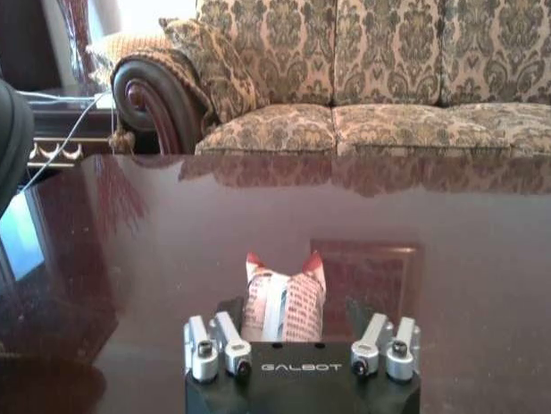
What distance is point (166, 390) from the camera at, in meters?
approx. 0.222 m
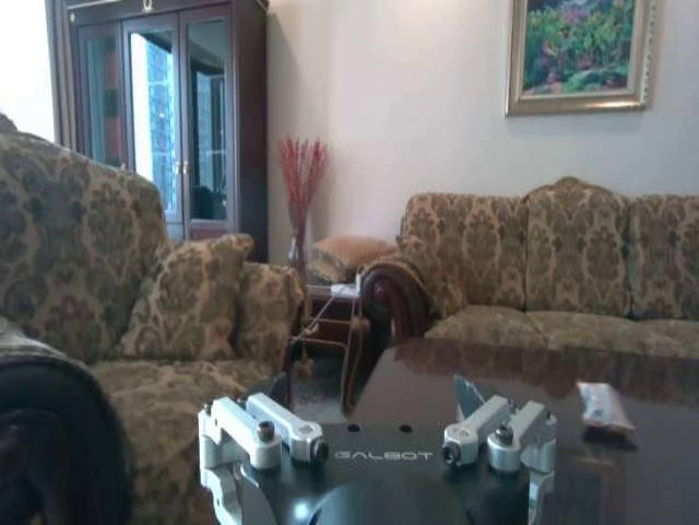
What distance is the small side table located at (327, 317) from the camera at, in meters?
approx. 1.905 m
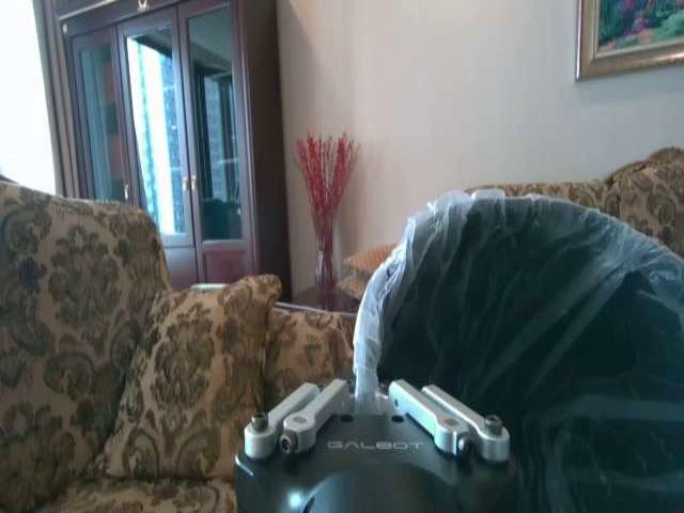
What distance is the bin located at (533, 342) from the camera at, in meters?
approx. 0.243 m
